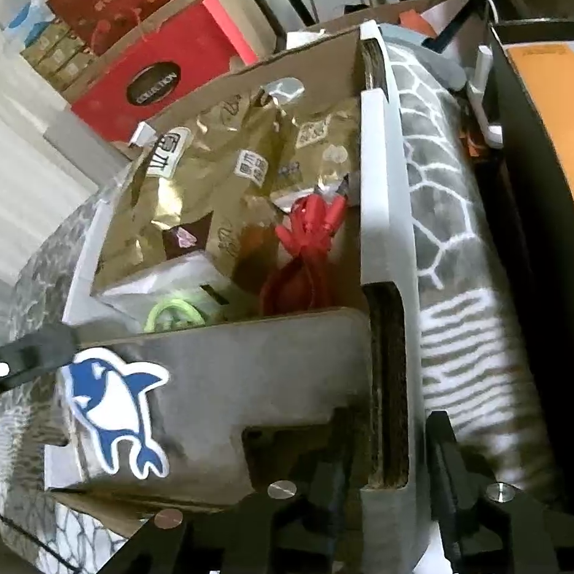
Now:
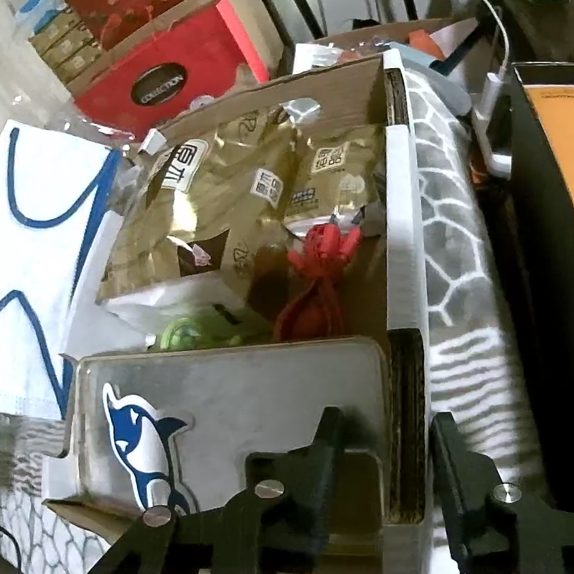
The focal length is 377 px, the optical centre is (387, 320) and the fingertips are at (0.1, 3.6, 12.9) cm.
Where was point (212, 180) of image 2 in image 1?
[196, 165]
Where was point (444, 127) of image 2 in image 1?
[432, 96]
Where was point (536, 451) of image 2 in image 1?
[536, 416]
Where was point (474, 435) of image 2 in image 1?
[469, 400]
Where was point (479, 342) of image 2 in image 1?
[472, 303]
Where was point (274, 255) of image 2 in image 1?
[262, 232]
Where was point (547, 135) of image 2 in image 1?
[528, 88]
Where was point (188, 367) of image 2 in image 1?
[176, 346]
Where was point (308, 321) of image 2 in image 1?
[292, 293]
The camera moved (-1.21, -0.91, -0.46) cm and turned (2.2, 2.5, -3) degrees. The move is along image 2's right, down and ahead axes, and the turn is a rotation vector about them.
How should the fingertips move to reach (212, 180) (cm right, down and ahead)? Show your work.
Match in image 1: (196, 165)
Lens distortion: too large to triangulate
Depth ≈ 17.5 cm
Right of the camera ≈ -9.3 cm
Down from the camera ≈ -7.4 cm
From the fingertips = (right, down, depth) − fingertips = (-9.3, -7.4, 17.5) − (0.1, 3.6, 12.9) = (-9.4, -11.0, 4.6) cm
Between the fingers? no
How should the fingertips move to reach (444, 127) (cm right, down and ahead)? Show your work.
Match in image 1: (432, 96)
Lens distortion: large, but it has little effect on this depth
With the camera's turn undone = (432, 96) rotated by (-2.2, -2.5, 3) degrees = (426, 118)
Shift in x = 426 − 444 = -18 px
Pixels from centre = 426 − 387 = 39 px
Depth = (focal length × move right − pixels from centre × move ahead) / shift = (377 × (-1.21) − 39 × (-0.46)) / (-18) = (-456.17 − (-17.94)) / (-18) = -438.23 / (-18) = 24.3 cm
Right of the camera ≈ 4.1 cm
Down from the camera ≈ -13.9 cm
From the fingertips = (right, down, depth) − fingertips = (4.1, -13.9, 24.3) − (0.1, 3.6, 12.9) = (4.0, -17.5, 11.4) cm
Between the fingers? no
